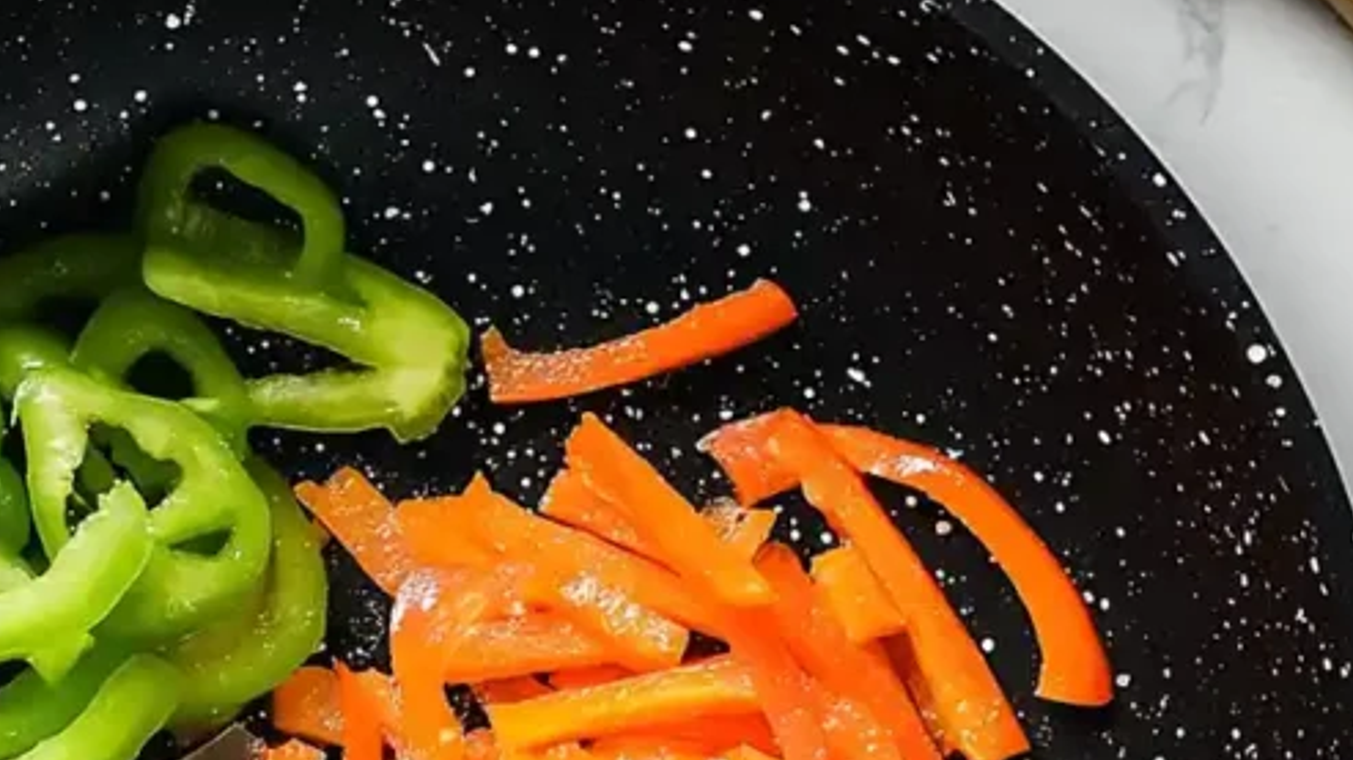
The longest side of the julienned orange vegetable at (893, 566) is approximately 5.5 centimetres.
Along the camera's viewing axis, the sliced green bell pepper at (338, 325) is 55.2 centimetres out.
